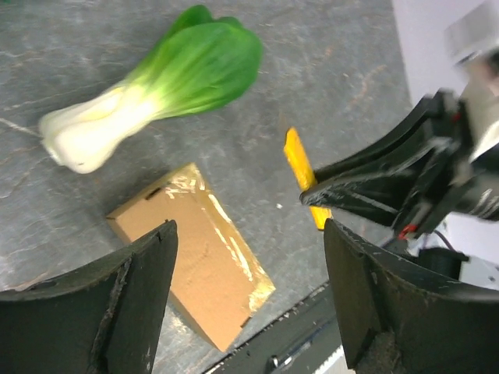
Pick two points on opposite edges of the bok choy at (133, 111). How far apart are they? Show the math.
Actual size ≈ 22.5 cm
Edges: (62, 165), (246, 29)
Size in the image = √((246 − 62)² + (165 − 29)²) = 229 px
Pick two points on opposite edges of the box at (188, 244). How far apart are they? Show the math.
Actual size ≈ 18.0 cm
Edges: (147, 187), (245, 322)
Size in the image = √((245 − 147)² + (322 − 187)²) = 167 px
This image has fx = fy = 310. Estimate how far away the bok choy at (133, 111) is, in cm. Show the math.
Depth = focal length × actual size / size in the image = 310 × 22.5 / 229 = 30.5 cm
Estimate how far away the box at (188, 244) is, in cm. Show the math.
Depth = focal length × actual size / size in the image = 310 × 18.0 / 167 = 33.4 cm
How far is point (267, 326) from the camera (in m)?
0.424
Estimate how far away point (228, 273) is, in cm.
32.8
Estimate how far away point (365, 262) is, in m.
0.092
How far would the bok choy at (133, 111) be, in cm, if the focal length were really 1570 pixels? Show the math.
Depth = focal length × actual size / size in the image = 1570 × 22.5 / 229 = 154.3 cm
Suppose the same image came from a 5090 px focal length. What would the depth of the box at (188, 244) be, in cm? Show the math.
Depth = focal length × actual size / size in the image = 5090 × 18.0 / 167 = 548.6 cm
